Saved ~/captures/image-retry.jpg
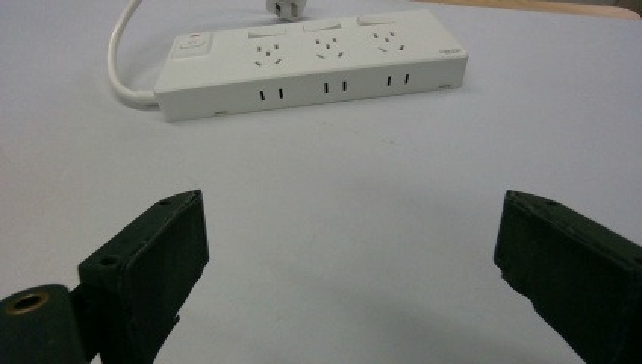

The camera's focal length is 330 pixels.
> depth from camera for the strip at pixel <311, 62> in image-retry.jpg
22.5 centimetres.
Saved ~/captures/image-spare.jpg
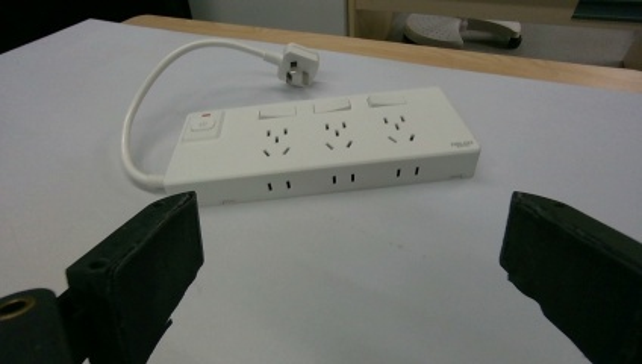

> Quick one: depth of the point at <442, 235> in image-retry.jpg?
15.4 centimetres.
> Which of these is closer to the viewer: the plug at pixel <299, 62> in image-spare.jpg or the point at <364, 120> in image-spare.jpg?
The point at <364, 120> in image-spare.jpg.
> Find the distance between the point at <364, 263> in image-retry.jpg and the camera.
14.7 centimetres.
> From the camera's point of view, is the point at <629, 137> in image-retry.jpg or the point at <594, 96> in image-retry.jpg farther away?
The point at <594, 96> in image-retry.jpg.
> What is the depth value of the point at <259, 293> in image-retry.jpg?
14.0 centimetres.
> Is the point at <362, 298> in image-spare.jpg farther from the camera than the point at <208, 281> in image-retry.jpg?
Yes.
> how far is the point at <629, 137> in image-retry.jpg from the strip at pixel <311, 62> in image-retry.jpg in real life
19.8 centimetres.
